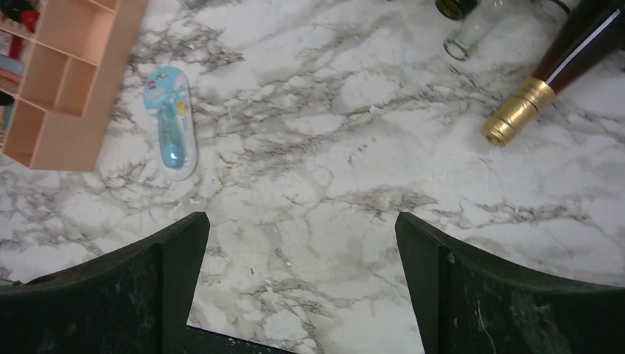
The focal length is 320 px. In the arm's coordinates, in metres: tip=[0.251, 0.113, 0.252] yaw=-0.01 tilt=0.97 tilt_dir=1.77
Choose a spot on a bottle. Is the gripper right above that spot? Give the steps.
Bottle: at (591, 35)
Going straight down, the gripper lands at: (370, 207)
Offset right in the picture: about 0.200 m
Offset up in the picture: about 0.147 m
Picture right, in the arm's axes = (cos(yaw), sin(yaw)) = (cos(-0.01), sin(-0.01)) = (1.000, -0.010)
Picture up, in the arm's axes = (-sin(yaw), cos(yaw)) = (0.010, 1.000)
Move = offset right * picture right + offset up * picture up = 0.200 * (1.000, -0.010) + 0.147 * (0.010, 1.000) = (0.201, 0.145) m
Target = tip + move = (0.251, 0.113) + (0.201, 0.145) = (0.452, 0.258) m
Length of the move = sqrt(0.201^2 + 0.145^2) = 0.248 m
Lined up (within 0.02 m)? 0.248 >= 0.02, so no
